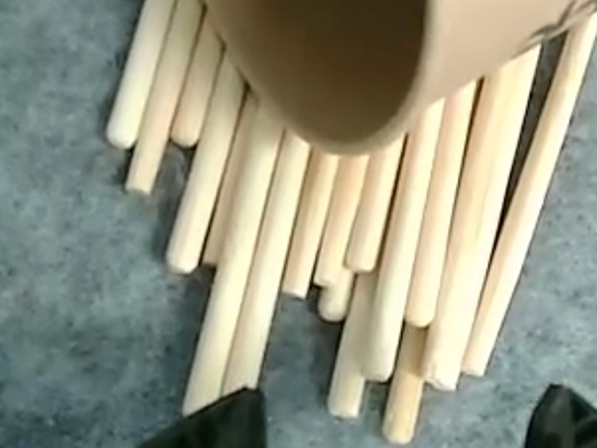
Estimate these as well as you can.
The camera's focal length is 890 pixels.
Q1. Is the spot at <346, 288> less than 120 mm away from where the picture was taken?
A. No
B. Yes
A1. A

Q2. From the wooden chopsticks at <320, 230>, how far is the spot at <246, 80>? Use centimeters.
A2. 3.1 cm

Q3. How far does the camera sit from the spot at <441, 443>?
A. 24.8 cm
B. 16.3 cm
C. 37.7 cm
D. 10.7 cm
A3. B

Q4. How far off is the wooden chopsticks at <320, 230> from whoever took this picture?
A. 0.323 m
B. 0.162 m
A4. B

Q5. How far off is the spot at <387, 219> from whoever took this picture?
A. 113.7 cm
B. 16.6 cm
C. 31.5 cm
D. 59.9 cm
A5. B

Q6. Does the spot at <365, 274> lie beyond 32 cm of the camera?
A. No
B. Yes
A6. A

